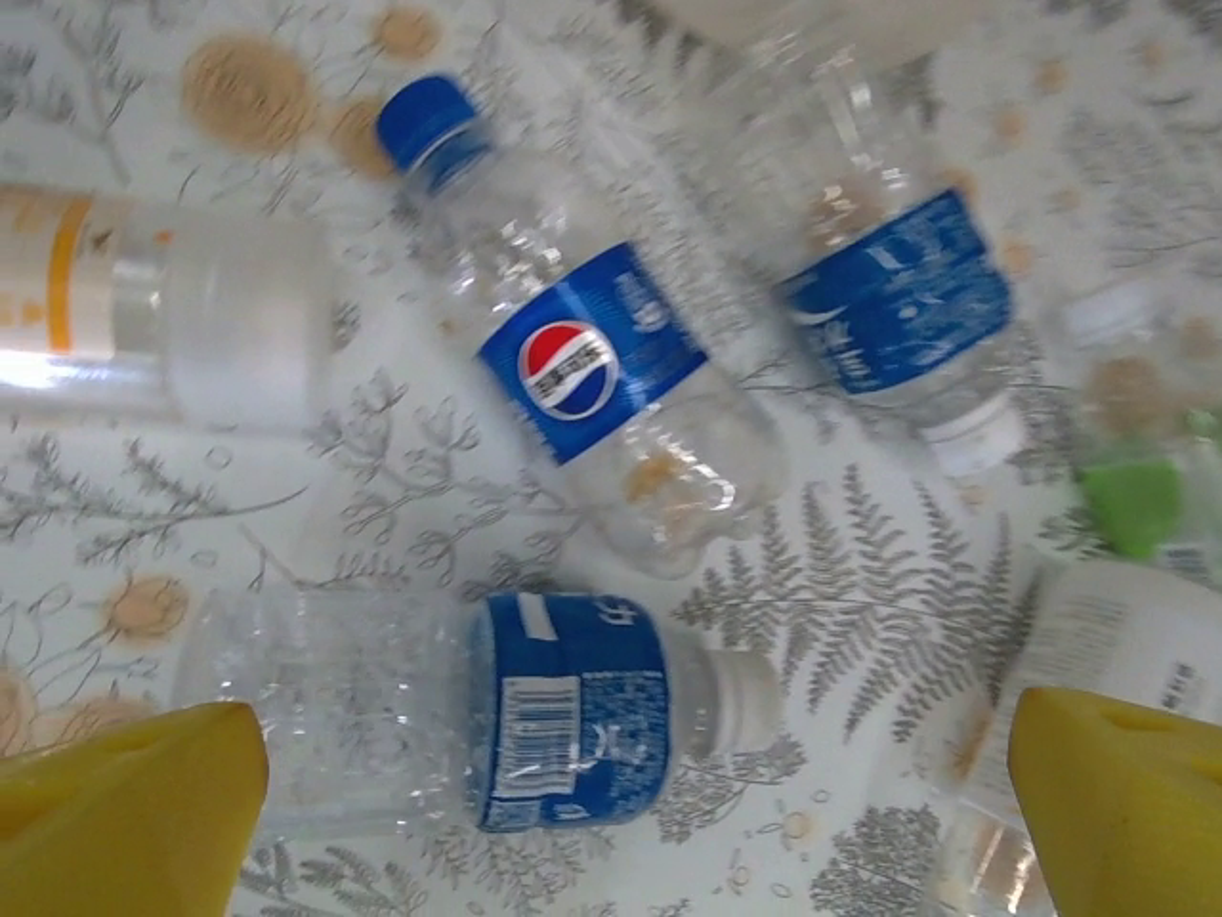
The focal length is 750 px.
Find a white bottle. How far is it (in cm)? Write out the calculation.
Position in the image: (163, 314)
Edge pixels: (153, 419), (170, 208)
Size in the image = sqrt((170 - 153)^2 + (419 - 208)^2) = 212 px
Real size ≈ 5.4 cm
Depth = focal length * real size / size in the image = 750 * 5.4 / 212 = 19.1 cm
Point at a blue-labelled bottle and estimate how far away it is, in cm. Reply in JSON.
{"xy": [837, 209], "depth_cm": 22.7}
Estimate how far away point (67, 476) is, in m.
0.214
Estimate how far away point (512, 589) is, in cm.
24.5
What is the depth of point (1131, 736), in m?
0.076
